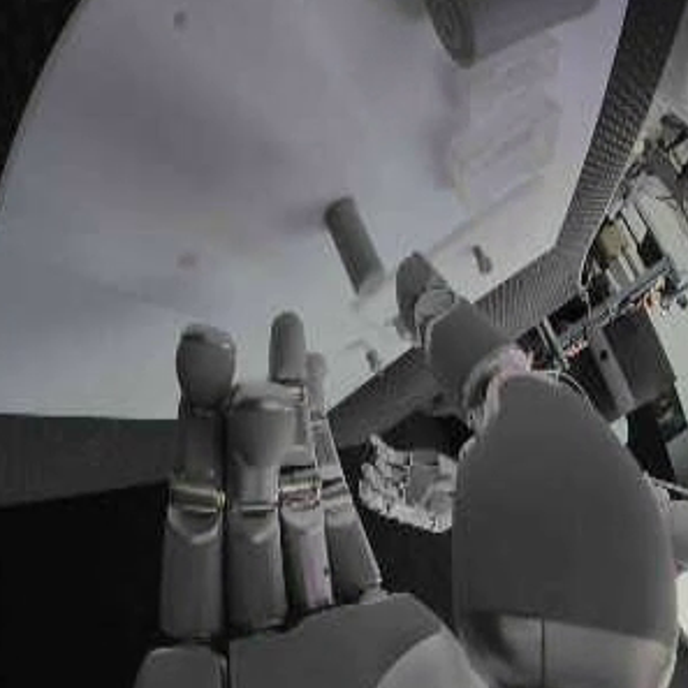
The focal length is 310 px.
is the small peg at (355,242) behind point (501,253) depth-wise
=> No.
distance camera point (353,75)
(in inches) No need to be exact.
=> The camera is 4 inches from point (353,75).
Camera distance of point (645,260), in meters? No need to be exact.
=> That's 1.07 meters.
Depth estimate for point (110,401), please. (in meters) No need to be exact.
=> Roughly 0.18 meters from the viewpoint.
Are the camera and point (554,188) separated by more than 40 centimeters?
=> No.
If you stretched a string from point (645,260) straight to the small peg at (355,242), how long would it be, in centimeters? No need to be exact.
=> 174 centimeters or so.
